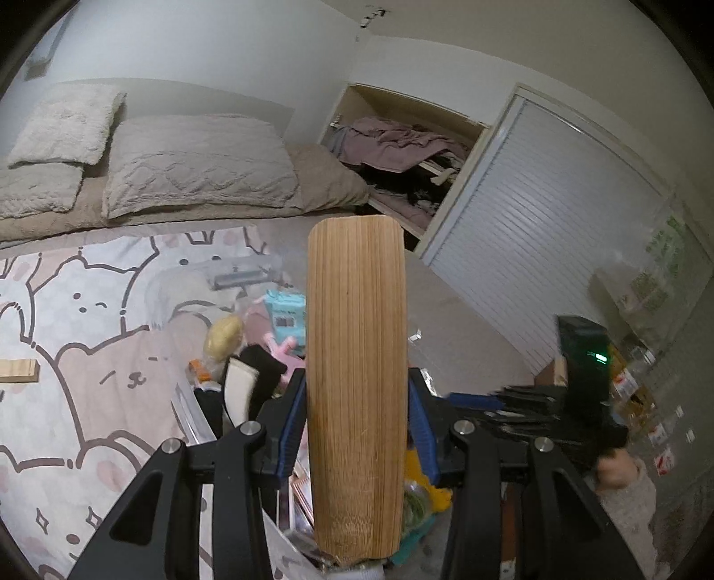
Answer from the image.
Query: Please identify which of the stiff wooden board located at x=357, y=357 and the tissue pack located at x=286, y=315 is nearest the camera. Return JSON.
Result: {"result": "stiff wooden board"}
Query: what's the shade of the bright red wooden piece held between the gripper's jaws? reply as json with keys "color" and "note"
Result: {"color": "light brown", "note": "the wooden piece isn't red, it's a natural light brown"}
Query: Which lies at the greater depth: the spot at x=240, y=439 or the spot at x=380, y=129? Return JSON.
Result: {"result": "spot at x=380, y=129"}
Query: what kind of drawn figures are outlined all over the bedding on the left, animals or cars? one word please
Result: animals
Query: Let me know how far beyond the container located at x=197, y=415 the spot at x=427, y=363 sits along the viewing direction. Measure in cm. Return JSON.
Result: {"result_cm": 45.9}
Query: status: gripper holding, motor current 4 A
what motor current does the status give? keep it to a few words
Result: 4 A
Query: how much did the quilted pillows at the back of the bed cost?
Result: can't tell from the photo
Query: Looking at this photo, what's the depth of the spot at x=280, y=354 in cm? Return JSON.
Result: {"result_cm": 27.7}
